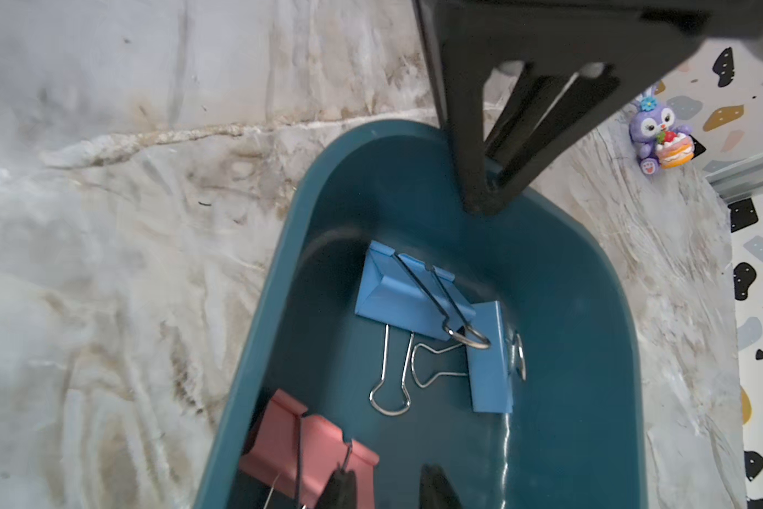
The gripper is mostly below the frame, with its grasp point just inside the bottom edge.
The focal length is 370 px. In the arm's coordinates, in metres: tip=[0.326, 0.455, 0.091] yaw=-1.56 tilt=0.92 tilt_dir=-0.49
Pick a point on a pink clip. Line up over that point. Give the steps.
Pink clip: at (271, 461)
Where the gripper would land: (322, 462)
Gap right in the picture ≈ -0.019 m
Gap up in the picture ≈ 0.001 m
Picture right, in the arm's axes = (cos(yaw), sin(yaw)) = (cos(-1.56), sin(-1.56)) = (0.011, -1.000)
Picture up, in the arm's axes = (-sin(yaw), cos(yaw)) = (1.000, 0.011)
Move = gap right * picture right + gap up * picture up = -0.019 * (0.011, -1.000) + 0.001 * (1.000, 0.011) = (0.001, 0.019) m
Goal = tip + move = (0.326, 0.455) + (0.001, 0.019) = (0.327, 0.474) m
Length of the move = sqrt(0.001^2 + 0.019^2) = 0.019 m
Lined up before moving (within 0.02 m)? 0.019 < 0.02, so yes
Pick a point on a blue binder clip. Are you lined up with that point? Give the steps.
Blue binder clip: at (410, 296)
Where the gripper would land: (322, 462)
Gap right in the picture ≈ 0.032 m
Gap up in the picture ≈ 0.060 m
Picture right, in the arm's axes = (cos(yaw), sin(yaw)) = (cos(-1.56), sin(-1.56)) = (0.011, -1.000)
Picture up, in the arm's axes = (-sin(yaw), cos(yaw)) = (1.000, 0.011)
Move = gap right * picture right + gap up * picture up = 0.032 * (0.011, -1.000) + 0.060 * (1.000, 0.011) = (0.060, -0.031) m
Goal = tip + move = (0.326, 0.455) + (0.060, -0.031) = (0.386, 0.424) m
Length of the move = sqrt(0.060^2 + (-0.031)^2) = 0.068 m
Lined up (within 0.02 m)? 0.068 >= 0.02, so no
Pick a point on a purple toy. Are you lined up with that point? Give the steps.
Purple toy: at (655, 120)
Where the gripper would land: (322, 462)
Gap right in the picture ≈ 0.305 m
Gap up in the picture ≈ 0.256 m
Picture right, in the arm's axes = (cos(yaw), sin(yaw)) = (cos(-1.56), sin(-1.56)) = (0.011, -1.000)
Picture up, in the arm's axes = (-sin(yaw), cos(yaw)) = (1.000, 0.011)
Move = gap right * picture right + gap up * picture up = 0.305 * (0.011, -1.000) + 0.256 * (1.000, 0.011) = (0.259, -0.302) m
Goal = tip + move = (0.326, 0.455) + (0.259, -0.302) = (0.585, 0.153) m
Length of the move = sqrt(0.259^2 + (-0.302)^2) = 0.398 m
Lined up (within 0.02 m)? 0.398 >= 0.02, so no
